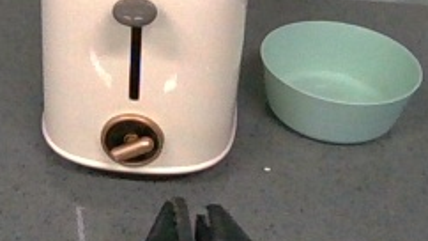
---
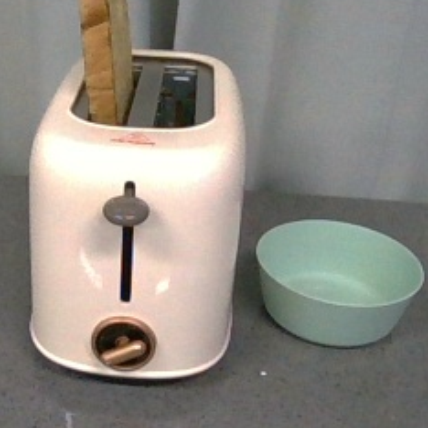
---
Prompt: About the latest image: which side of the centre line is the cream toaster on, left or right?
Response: left

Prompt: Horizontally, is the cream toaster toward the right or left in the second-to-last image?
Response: left

